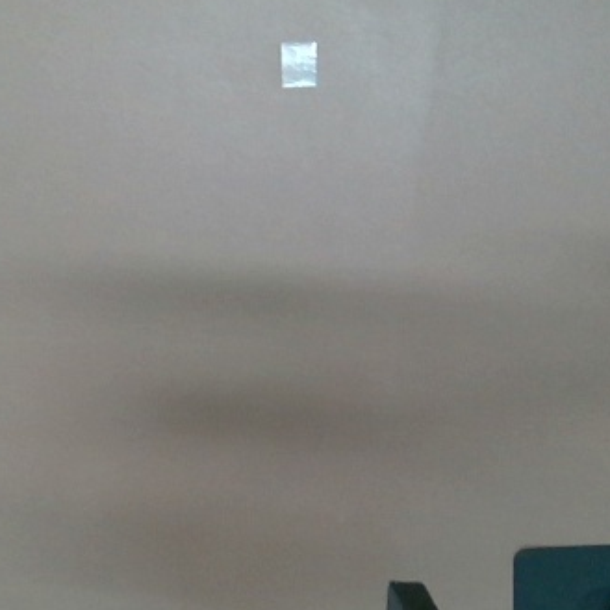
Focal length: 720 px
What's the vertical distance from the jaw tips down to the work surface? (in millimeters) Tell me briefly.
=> I'd estimate 392mm.
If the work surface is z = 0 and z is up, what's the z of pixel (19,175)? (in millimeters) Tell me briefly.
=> It's 0mm up.
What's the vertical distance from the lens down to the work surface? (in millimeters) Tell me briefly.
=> It's 535mm up.
